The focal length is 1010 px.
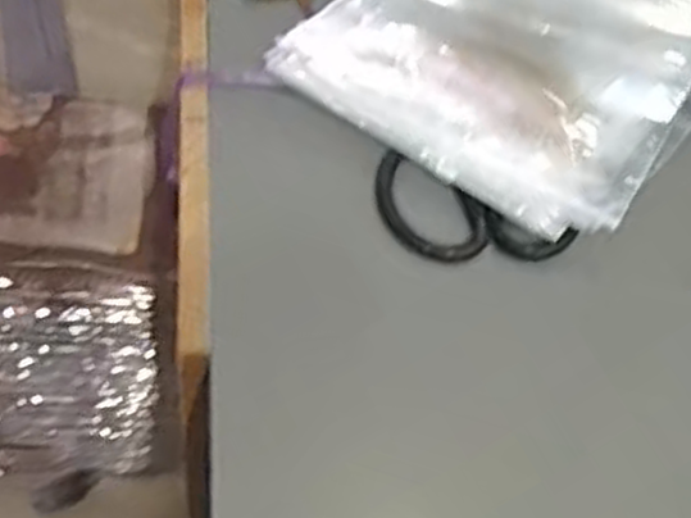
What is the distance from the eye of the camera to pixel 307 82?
0.600 meters

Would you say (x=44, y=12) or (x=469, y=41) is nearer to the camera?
(x=469, y=41)

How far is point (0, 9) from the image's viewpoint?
0.724 meters

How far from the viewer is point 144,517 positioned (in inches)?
34.62

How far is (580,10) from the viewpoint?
0.693 m

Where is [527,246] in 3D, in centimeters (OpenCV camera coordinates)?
(10.2, -0.7, 57.3)

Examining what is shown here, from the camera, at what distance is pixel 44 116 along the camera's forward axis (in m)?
0.785

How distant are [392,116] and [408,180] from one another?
0.039 m

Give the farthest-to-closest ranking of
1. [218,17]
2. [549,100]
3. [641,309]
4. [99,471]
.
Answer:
[99,471] → [218,17] → [549,100] → [641,309]

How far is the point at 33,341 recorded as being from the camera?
741 mm

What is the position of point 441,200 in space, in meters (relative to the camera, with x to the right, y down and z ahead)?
(0.056, -0.034, 0.588)

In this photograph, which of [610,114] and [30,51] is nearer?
[610,114]

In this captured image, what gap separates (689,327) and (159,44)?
454mm

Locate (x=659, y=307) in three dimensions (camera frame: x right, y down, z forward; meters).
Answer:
(0.171, 0.026, 0.556)

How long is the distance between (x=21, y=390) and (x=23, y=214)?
15.2cm

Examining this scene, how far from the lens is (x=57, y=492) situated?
2.895ft

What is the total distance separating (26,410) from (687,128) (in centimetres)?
54.4

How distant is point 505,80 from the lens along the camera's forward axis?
0.627 m

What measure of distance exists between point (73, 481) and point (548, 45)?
1.837ft

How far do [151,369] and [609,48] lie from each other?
1.336 feet

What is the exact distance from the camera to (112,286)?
705 millimetres

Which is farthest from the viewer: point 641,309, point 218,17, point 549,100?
point 218,17
